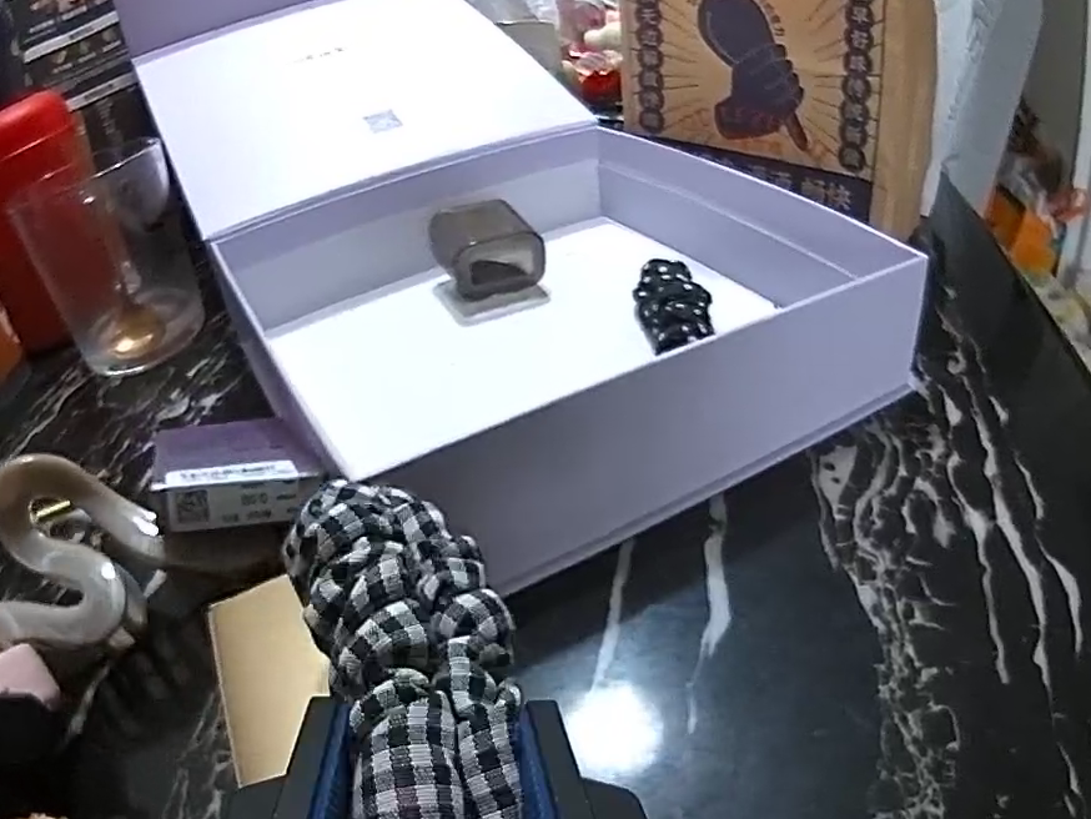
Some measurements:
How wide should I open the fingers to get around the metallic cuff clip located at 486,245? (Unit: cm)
5.0 cm
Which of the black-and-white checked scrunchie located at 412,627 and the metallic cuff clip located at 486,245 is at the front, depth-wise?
the black-and-white checked scrunchie
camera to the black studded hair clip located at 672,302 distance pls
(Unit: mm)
282 mm
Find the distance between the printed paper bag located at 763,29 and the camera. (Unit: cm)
29.0 cm
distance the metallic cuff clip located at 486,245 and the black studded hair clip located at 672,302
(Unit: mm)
93 mm
